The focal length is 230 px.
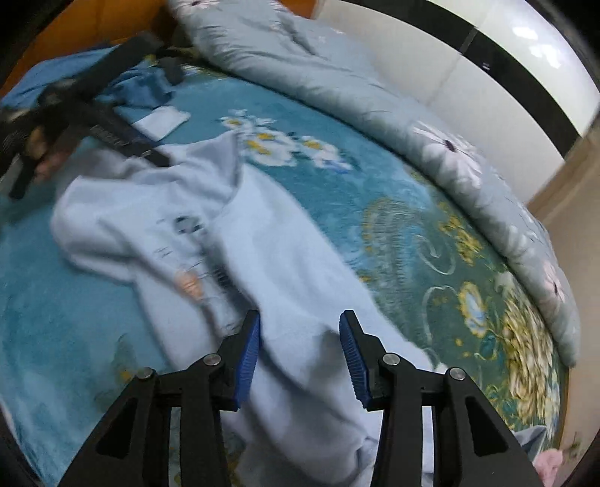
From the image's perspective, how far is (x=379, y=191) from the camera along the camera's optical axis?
0.999 feet

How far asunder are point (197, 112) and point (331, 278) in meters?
0.352

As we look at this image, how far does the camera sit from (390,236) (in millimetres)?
256

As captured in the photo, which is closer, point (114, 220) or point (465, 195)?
point (114, 220)

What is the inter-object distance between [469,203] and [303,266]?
1.305 ft

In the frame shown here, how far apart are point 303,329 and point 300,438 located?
0.228 feet

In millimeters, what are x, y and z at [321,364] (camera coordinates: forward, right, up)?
(121, 13, -63)

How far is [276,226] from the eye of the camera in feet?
0.568

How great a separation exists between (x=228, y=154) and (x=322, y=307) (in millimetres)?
173

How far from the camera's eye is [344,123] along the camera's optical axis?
42.2 centimetres

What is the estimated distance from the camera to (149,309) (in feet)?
0.421

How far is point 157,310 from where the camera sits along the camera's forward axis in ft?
0.423

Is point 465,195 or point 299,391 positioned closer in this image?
point 299,391

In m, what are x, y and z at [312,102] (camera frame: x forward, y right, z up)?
(0.418, 0.031, 0.333)

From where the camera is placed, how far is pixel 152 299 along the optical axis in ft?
0.432

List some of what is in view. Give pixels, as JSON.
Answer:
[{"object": "white wall", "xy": [450, 75]}, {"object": "pink cloth", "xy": [551, 465]}]

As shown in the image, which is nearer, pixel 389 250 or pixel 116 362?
pixel 116 362

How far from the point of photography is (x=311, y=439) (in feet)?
0.333
